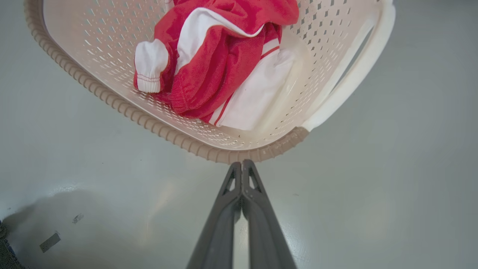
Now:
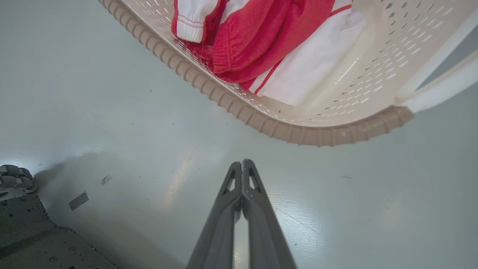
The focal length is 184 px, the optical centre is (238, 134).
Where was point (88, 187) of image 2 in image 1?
[59, 227]
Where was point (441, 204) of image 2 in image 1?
[373, 206]
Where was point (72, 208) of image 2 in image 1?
[43, 250]
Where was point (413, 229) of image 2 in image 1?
[355, 231]
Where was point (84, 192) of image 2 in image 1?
[56, 233]
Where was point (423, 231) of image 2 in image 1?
[363, 232]
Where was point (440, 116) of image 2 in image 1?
[360, 134]
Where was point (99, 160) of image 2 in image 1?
[70, 199]
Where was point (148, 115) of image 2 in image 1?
[118, 152]
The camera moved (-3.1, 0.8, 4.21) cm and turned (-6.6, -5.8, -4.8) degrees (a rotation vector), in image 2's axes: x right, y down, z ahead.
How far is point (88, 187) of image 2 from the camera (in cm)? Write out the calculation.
In image 1: (59, 227)
Lens distortion: too large to triangulate
Depth ≈ 33.0 cm
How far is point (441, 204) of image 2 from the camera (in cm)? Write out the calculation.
In image 1: (373, 206)
Lens distortion: too large to triangulate
Depth ≈ 20.4 cm
